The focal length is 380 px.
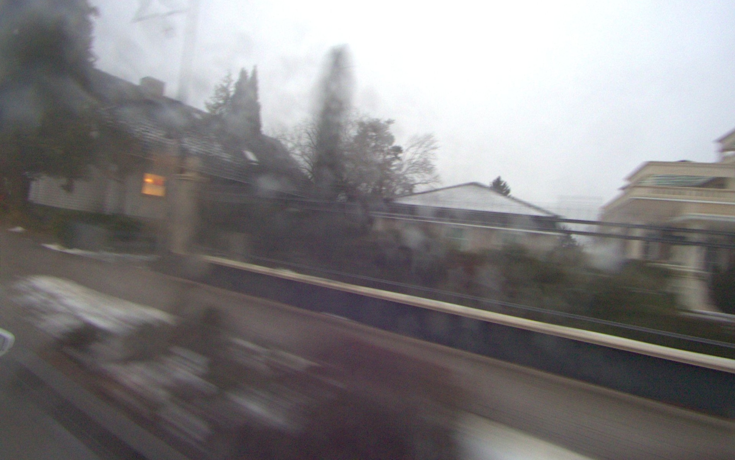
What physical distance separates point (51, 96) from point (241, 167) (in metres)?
10.0

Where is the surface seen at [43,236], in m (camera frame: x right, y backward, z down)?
(-11.46, -13.30, -0.12)

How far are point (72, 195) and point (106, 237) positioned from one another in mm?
10147

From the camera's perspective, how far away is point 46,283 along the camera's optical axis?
6266mm

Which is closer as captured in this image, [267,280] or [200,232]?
[267,280]

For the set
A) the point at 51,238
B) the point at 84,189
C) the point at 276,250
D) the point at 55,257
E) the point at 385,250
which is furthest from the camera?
the point at 84,189

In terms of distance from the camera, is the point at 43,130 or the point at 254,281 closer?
the point at 254,281

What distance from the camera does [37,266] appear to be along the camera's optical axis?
759 centimetres

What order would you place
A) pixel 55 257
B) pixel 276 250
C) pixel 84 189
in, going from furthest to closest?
pixel 84 189 > pixel 276 250 > pixel 55 257

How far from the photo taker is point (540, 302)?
7080mm

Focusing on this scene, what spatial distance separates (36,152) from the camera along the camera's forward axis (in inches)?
492

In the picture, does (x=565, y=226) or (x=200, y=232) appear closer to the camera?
(x=565, y=226)

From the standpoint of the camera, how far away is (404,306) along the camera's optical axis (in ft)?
18.9

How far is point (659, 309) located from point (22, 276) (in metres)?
11.0

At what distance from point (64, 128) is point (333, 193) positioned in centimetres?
1121

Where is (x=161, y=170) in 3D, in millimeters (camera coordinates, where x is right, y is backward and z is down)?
(-9856, -17936, -3166)

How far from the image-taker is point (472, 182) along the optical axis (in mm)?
21128

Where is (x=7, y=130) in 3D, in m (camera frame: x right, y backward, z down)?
(-11.85, -12.39, -3.48)

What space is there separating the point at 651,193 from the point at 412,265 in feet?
61.8

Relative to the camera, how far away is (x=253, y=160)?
2396 centimetres

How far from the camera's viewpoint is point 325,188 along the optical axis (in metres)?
7.91

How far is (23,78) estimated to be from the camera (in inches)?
491

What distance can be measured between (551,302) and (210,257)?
22.4ft
